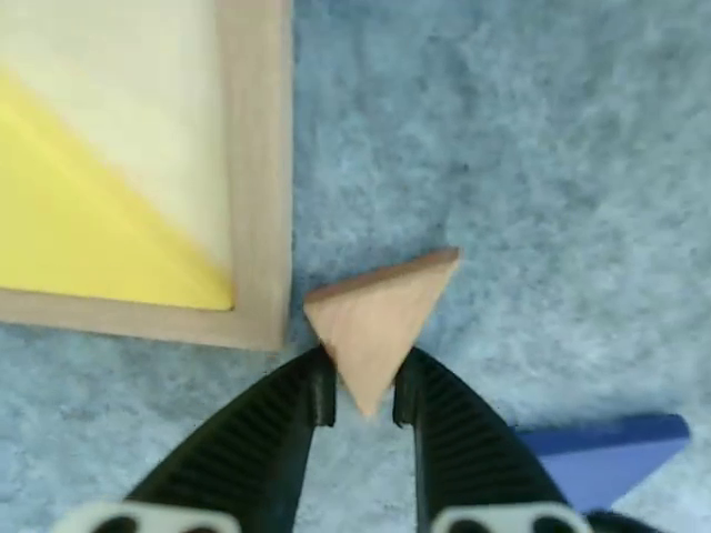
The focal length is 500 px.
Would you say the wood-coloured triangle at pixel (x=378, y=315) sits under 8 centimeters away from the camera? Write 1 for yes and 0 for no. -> 0
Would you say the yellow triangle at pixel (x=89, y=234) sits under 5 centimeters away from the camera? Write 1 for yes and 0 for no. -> 0
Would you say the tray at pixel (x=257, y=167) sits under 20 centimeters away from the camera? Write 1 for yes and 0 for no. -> 1
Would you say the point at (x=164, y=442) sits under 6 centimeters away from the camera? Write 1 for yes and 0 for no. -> 0
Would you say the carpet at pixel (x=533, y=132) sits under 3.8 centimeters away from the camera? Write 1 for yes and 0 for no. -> 0
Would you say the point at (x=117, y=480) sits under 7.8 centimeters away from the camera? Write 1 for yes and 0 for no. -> 0
